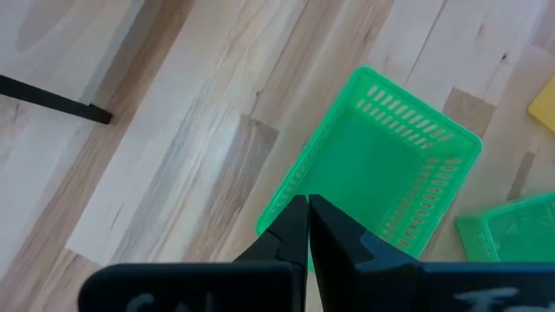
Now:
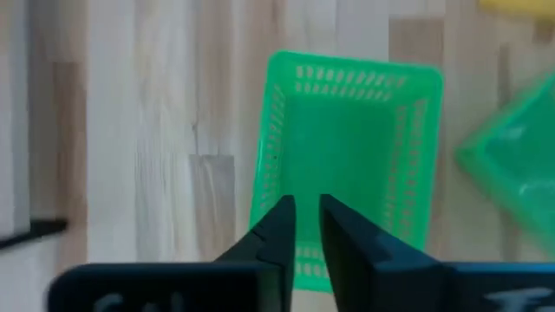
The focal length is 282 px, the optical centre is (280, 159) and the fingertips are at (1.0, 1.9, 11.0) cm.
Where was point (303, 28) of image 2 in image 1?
[383, 59]
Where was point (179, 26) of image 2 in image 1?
[286, 9]
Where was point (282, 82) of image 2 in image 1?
[352, 93]
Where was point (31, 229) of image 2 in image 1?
[89, 106]
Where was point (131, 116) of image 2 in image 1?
[211, 59]
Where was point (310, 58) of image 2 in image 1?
[389, 84]
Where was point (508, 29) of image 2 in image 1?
[541, 143]
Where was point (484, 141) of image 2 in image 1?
[489, 214]
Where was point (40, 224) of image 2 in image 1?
[93, 107]
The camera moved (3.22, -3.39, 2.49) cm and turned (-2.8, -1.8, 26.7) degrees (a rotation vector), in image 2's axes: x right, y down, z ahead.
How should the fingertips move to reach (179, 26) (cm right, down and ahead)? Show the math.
Same point in image 1: (286, 9)
Lens distortion: small
With the camera's turn undone = (286, 9) rotated by (2.8, 1.8, -26.7) degrees = (222, 3)
Shift in x = 222 − 179 = 43 px
Pixels from centre = 222 − 280 = -58 px
Depth = (focal length × move right − pixels from centre × move ahead) ÷ shift = (282 × 3.22 − (-58) × 2.49) ÷ 43 = (908.04 − (-144.42)) ÷ 43 = 1052.46 ÷ 43 = 24.5 cm
Right of the camera = (x − centre x) × depth ÷ focal length = (179 − 280) × 24.5 ÷ 282 = -8.8 cm
Down from the camera = (y − centre y) × depth ÷ focal length = (26 − 159) × 24.5 ÷ 282 = -11.6 cm
From the fingertips = (right, down, depth) − fingertips = (-8.8, -11.6, 24.5) − (1.0, 1.9, 11.0) = (-9.8, -13.5, 13.5) cm
Between the fingers? no
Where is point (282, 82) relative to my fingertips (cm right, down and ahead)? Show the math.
Same point in image 1: (352, 93)
Lens distortion: small
With the camera's turn undone = (352, 93) rotated by (2.8, 1.8, -26.7) degrees = (321, 50)
Shift in x = 321 − 282 = 39 px
Pixels from centre = 321 − 280 = 41 px
Depth = (focal length × move right − pixels from centre × move ahead) ÷ shift = (282 × 3.22 − 41 × 2.49) ÷ 39 = (908.04 − 102.09) ÷ 39 = 805.95 ÷ 39 = 20.7 cm
Right of the camera = (x − centre x) × depth ÷ focal length = (282 − 280) × 20.7 ÷ 282 = 0.1 cm
Down from the camera = (y − centre y) × depth ÷ focal length = (82 − 159) × 20.7 ÷ 282 = -5.7 cm
From the fingertips = (right, down, depth) − fingertips = (0.1, -5.7, 20.7) − (1.0, 1.9, 11.0) = (-0.9, -7.6, 9.7) cm
Between the fingers? no
